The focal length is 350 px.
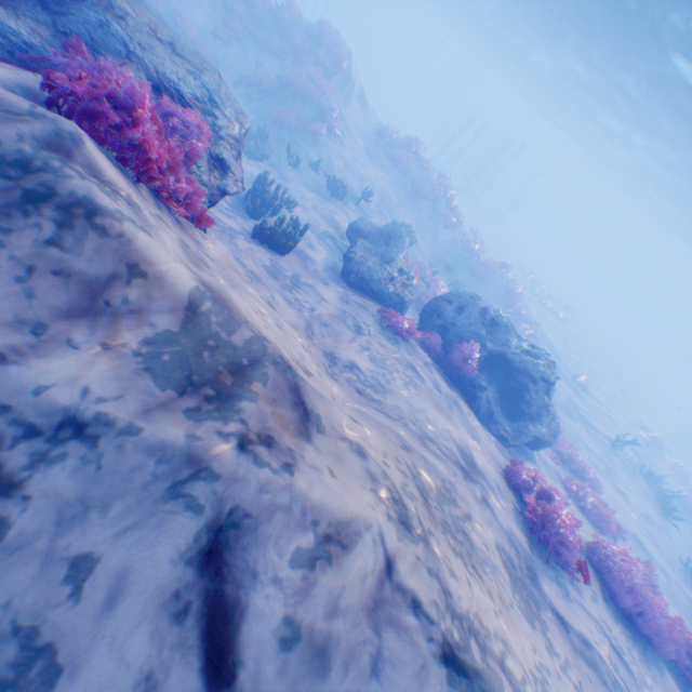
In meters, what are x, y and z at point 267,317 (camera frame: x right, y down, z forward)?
(-1.18, -0.43, 5.20)

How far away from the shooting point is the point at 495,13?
2919 centimetres

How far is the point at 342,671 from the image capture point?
2.21 m

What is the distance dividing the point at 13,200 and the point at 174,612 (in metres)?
3.16

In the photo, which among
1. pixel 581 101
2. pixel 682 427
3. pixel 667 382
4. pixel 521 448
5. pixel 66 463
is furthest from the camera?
pixel 667 382

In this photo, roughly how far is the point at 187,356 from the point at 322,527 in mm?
1806

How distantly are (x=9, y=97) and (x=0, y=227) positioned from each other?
1576 mm

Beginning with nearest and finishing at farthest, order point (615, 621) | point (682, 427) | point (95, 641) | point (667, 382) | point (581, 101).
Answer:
point (95, 641) < point (615, 621) < point (581, 101) < point (682, 427) < point (667, 382)

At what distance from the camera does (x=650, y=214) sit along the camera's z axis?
45.9 m

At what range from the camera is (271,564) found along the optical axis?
235 cm

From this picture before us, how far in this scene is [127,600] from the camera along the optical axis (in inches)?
81.4

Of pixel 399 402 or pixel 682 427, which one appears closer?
pixel 399 402

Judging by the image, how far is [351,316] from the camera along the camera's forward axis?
29.0 ft

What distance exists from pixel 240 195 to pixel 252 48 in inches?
519

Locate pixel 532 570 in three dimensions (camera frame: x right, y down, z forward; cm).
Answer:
(311, 374, 577)

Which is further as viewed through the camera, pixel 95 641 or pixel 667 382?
pixel 667 382

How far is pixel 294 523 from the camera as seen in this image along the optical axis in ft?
8.34

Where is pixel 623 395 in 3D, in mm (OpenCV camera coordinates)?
(22156, 3930, 27641)

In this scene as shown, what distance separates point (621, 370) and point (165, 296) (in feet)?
141

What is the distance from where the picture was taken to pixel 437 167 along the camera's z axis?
45.4m

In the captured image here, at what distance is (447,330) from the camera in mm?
10977

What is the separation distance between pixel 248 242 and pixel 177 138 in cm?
334

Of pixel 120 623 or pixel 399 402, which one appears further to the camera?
pixel 399 402
